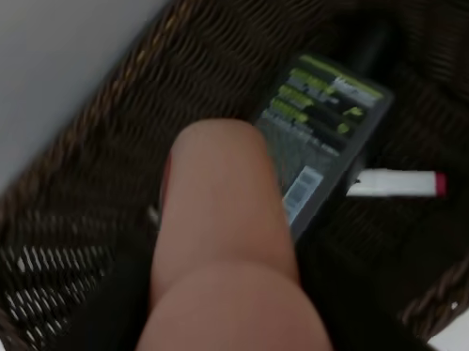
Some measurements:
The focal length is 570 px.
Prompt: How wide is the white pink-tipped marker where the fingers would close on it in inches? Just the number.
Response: 0.6

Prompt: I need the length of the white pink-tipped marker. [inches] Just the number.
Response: 1.9

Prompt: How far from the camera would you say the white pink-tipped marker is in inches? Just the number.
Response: 12.5

